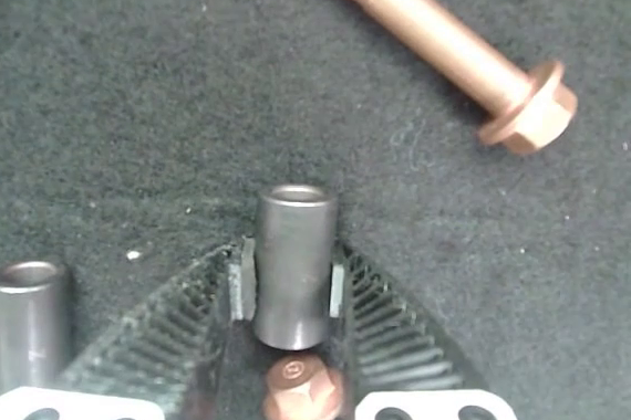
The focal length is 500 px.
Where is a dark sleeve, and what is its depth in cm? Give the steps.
Pixel: (296, 268)
Edges: (298, 351), (301, 185)
Size in the image = √((301 − 298)² + (351 − 185)²) = 166 px
True size ≈ 3.7 cm
Distance = focal length × true size ÷ size in the image = 500 × 3.7 ÷ 166 = 11.1 cm
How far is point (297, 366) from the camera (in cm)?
11.7
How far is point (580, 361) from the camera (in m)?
0.123
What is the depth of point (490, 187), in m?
0.114
